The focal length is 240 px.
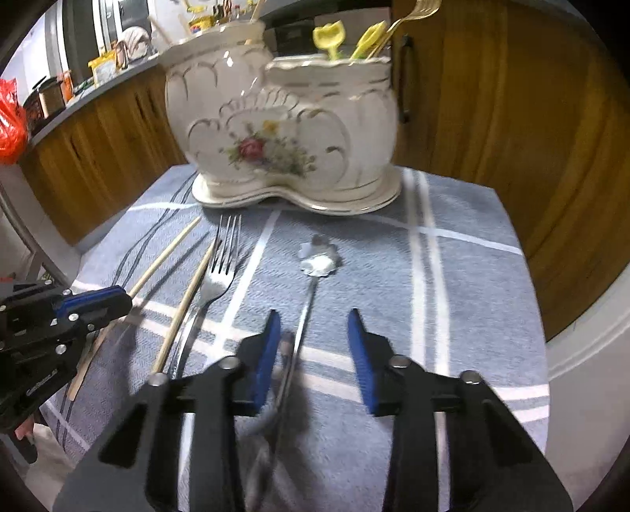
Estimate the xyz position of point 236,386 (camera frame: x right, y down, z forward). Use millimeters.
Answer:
(-25, 42, 70)

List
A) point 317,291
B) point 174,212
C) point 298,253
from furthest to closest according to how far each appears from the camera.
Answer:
point 174,212 > point 298,253 > point 317,291

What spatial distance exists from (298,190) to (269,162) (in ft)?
0.100

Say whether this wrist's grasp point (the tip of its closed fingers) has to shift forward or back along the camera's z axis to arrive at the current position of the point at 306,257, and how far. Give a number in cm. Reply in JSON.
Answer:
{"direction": "forward", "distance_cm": 3.6}

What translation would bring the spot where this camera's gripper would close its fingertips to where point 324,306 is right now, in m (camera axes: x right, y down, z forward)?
(0.006, -0.008, 0.013)

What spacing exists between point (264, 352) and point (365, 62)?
0.488 ft

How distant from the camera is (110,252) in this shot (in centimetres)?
19.2

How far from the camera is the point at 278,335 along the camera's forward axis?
4.37 inches

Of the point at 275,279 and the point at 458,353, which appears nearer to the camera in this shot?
the point at 458,353

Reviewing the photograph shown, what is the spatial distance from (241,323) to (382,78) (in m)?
0.169

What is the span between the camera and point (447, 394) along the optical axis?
6.3 cm

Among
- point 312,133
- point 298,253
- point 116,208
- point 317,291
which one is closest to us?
point 312,133

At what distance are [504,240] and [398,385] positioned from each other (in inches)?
6.92

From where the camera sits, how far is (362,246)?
0.170 m

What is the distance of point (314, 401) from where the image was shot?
0.351 ft

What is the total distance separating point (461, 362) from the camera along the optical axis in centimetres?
10.8

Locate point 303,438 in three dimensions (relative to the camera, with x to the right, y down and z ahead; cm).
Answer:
(-0.4, 8.8, 9.4)

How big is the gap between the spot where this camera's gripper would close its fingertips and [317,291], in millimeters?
26

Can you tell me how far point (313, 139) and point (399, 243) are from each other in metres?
0.095

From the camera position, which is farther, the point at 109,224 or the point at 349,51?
the point at 109,224

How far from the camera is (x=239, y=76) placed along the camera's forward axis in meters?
0.115

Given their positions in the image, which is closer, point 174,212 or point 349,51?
point 349,51

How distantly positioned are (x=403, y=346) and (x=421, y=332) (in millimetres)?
14

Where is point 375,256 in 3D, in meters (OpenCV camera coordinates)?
(0.044, -0.001, 0.163)

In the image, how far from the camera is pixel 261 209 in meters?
0.207

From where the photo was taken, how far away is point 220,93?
0.386 ft

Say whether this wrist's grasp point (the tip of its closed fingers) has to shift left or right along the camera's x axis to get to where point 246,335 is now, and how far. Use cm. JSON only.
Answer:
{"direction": "left", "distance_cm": 4.0}
